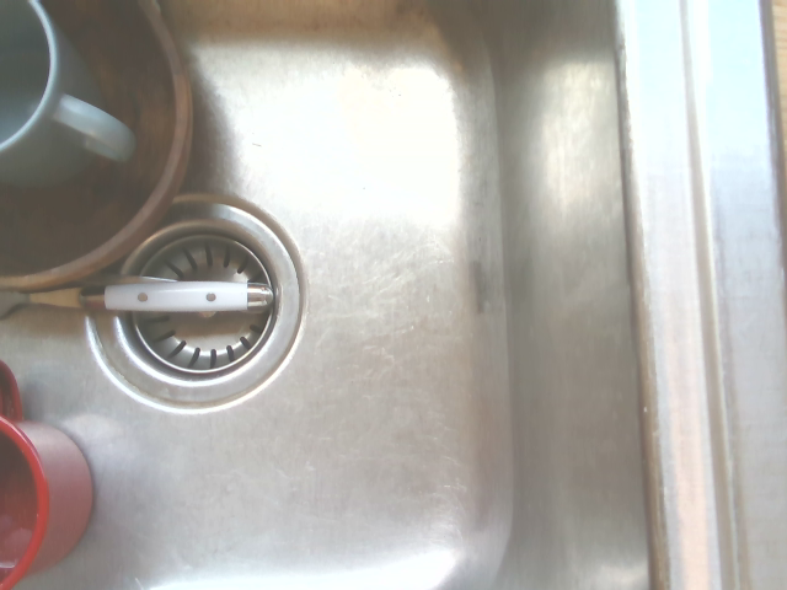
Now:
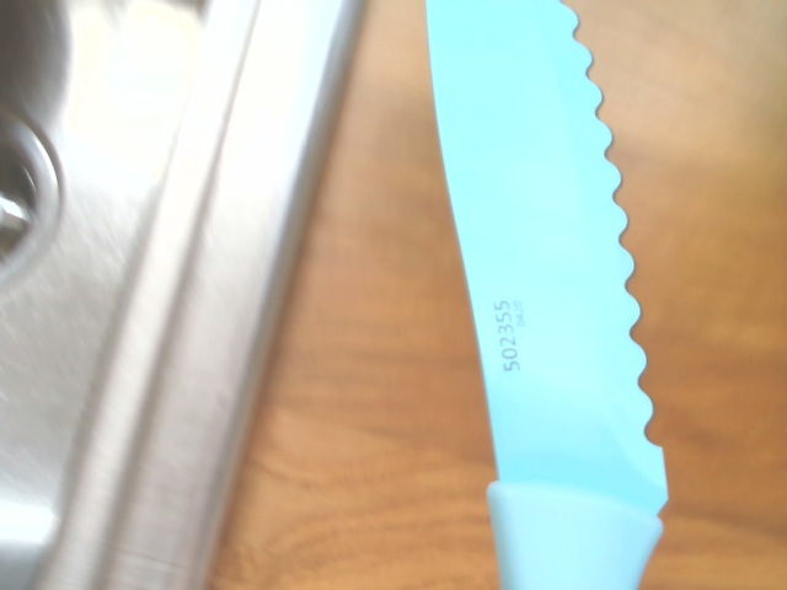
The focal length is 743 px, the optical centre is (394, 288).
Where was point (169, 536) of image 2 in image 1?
out of view
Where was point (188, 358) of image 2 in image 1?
[754, 418]
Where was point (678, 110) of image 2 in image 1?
out of view
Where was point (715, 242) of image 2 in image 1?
out of view
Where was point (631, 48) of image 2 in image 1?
out of view
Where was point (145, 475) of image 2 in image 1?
[754, 538]
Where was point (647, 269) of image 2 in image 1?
out of view
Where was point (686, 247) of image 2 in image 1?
out of view
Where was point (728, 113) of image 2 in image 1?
out of view
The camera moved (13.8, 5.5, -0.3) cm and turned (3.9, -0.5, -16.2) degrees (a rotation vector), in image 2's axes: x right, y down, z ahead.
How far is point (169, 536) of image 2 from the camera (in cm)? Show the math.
Same point in image 1: out of view, so can't triangulate
Estimated depth ~ 19.3 cm
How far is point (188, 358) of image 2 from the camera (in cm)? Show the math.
Same point in image 1: (754, 418)
Lens distortion: small
Without the rotation = (754, 418) rotated by (-3.9, 0.5, 16.2) degrees = (710, 570)
Shift in x = 710 - 188 = 522 px
Pixels from centre = 710 - 394 = 316 px
Depth = (focal length * move right - pixels from centre * move ahead) / shift = (743 * 13.8 - 316 * (-0.3)) / 522 = (10253.4 - (-94.8)) / 522 = 10348.2 / 522 = 19.8 cm
